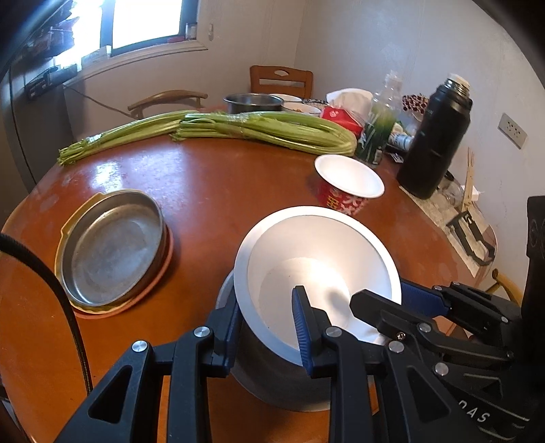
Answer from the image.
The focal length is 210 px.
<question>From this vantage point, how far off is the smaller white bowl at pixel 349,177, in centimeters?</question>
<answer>About 31.7 centimeters from the camera.</answer>
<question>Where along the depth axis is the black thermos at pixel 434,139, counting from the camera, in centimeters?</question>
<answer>Its depth is about 27.7 centimeters.</answer>
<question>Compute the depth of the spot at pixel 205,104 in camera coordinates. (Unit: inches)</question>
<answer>That's 43.0 inches.</answer>
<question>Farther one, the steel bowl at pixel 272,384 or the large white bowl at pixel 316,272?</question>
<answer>The large white bowl sits farther back.</answer>
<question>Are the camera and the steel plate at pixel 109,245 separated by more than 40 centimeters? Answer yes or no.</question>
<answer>no</answer>
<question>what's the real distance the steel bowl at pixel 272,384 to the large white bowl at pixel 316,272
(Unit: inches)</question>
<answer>3.6 inches or so.</answer>
